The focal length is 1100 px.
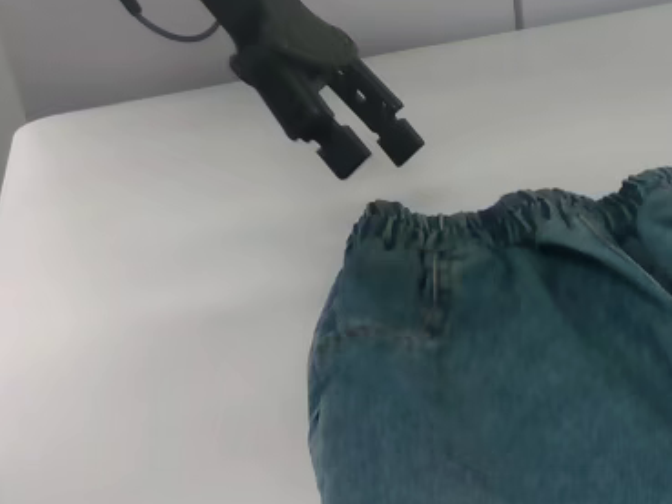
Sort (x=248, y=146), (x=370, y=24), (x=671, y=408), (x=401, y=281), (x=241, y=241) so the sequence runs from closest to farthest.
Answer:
(x=671, y=408)
(x=401, y=281)
(x=241, y=241)
(x=248, y=146)
(x=370, y=24)

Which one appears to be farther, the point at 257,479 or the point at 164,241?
the point at 164,241

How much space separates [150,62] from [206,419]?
18.02 inches

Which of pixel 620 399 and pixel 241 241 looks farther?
pixel 241 241

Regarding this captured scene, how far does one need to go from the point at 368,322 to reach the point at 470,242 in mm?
80

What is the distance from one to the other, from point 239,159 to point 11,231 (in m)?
0.149

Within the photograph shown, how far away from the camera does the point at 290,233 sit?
64.6 cm

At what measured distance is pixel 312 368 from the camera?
1.653ft

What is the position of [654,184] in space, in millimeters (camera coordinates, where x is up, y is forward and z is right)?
(36, 583, 172)

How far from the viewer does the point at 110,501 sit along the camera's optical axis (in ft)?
1.534

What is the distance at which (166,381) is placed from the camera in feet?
1.759

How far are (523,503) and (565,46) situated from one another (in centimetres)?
51.6

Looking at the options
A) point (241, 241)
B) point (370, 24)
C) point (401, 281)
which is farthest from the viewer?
point (370, 24)

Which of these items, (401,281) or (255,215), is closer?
(401,281)

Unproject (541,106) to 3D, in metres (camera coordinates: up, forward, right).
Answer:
(0.100, 0.741, 0.140)

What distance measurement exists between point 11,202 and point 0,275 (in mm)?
101

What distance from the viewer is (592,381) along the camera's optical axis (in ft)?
1.509

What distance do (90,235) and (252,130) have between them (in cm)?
15.9

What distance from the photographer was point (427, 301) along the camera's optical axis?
0.537 m

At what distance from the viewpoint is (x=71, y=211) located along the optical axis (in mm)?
723

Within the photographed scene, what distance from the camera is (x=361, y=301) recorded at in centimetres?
54.3

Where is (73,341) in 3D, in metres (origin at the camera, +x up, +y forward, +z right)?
(-0.045, 0.583, -0.132)

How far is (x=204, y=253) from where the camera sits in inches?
25.24
